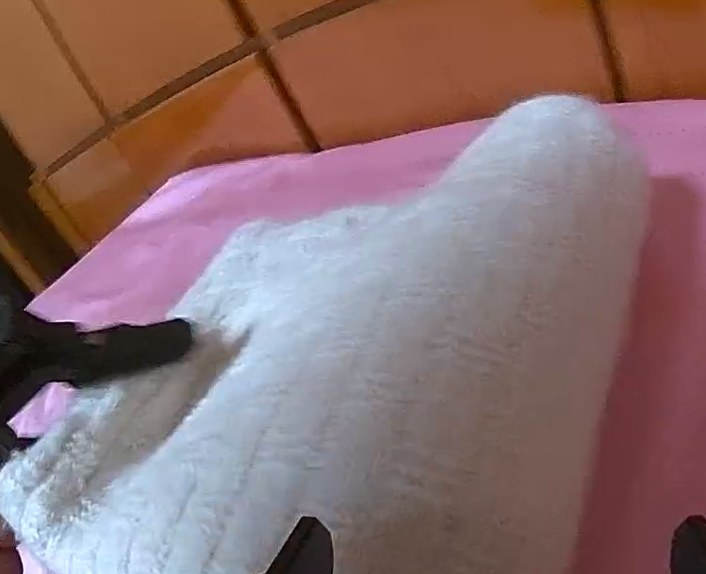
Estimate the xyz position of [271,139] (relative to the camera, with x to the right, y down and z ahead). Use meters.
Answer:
(-0.109, -0.189, 0.723)

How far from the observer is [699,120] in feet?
1.19

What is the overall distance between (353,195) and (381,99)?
159 mm

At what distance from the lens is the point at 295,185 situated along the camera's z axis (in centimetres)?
58.7

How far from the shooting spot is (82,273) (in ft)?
2.48

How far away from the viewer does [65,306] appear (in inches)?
27.25

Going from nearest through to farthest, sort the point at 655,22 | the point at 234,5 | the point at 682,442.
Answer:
the point at 682,442
the point at 655,22
the point at 234,5

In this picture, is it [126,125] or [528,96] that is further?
[126,125]

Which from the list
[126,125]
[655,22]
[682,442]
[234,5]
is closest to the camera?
[682,442]

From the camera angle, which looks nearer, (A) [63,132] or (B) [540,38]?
(B) [540,38]

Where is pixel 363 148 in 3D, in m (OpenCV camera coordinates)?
(0.006, -0.141, 0.580)

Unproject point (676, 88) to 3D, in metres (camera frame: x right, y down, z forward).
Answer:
(0.274, -0.191, 0.439)

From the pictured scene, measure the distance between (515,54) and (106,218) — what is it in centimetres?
85.6

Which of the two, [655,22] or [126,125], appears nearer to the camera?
[655,22]

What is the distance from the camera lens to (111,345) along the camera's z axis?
240 mm

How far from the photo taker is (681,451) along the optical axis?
7.61 inches

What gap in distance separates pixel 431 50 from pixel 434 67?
0.74 inches

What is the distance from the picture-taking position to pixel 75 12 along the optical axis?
729 mm

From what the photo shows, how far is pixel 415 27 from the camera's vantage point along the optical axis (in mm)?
535

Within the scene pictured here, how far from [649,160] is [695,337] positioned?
0.17 m

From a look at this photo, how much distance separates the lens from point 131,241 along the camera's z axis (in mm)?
744

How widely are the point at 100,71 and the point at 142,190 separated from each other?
0.23 meters

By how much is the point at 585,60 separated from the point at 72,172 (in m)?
0.93
